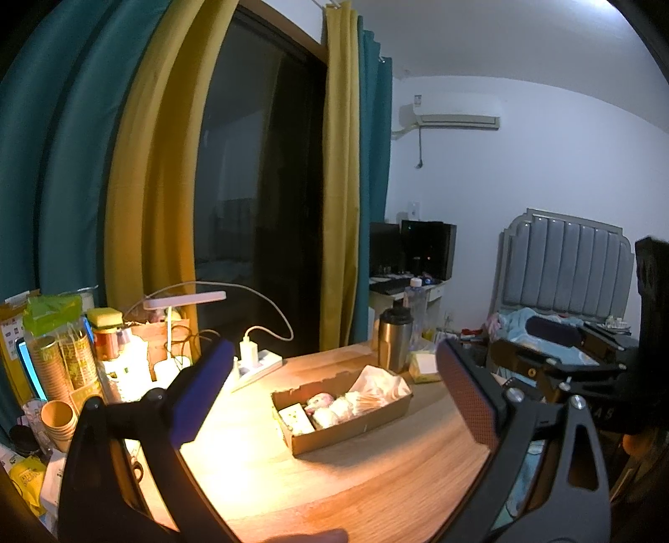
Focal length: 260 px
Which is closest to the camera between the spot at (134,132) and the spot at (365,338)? I'd say the spot at (134,132).
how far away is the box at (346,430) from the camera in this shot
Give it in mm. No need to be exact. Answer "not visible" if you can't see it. Approximately 385 mm.
